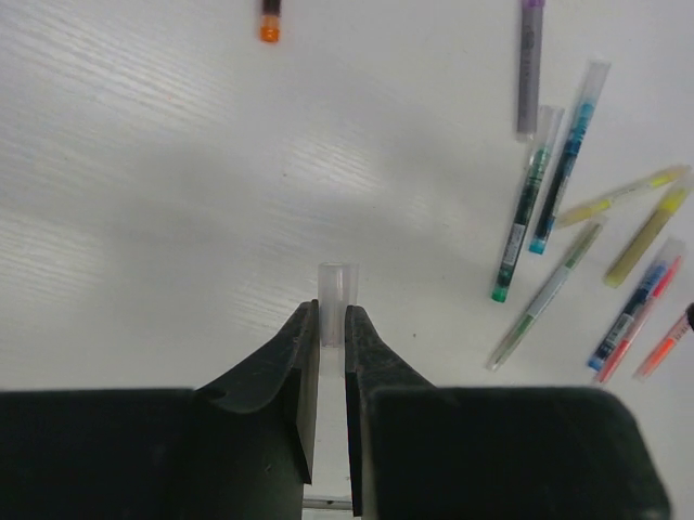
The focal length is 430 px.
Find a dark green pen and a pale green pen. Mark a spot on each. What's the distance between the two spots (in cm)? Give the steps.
Dark green pen: pixel (550, 116), depth ≈ 29.2 cm
Pale green pen: pixel (579, 248), depth ≈ 33.4 cm
Difference across the image ≈ 10.0 cm
Depth difference = 33.4 − 29.2 = 4.2 cm
Straight-line distance = √(difference across the image² + depth difference²) = √(10.0² + 4.2²) = 10.8 cm
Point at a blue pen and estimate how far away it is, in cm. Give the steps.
Pixel: (599, 69)
Edge pixels: (537, 253), (601, 62)
Size in the image = √((601 − 537)² + (253 − 62)²) = 201 px
Physical size ≈ 14.1 cm
Depth = focal length × physical size ÷ size in the image = 430 × 14.1 ÷ 201 = 30.2 cm
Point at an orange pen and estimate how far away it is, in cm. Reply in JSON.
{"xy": [656, 354], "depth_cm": 42.0}
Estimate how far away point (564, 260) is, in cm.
33.4
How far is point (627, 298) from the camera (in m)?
0.378
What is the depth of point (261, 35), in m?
0.210
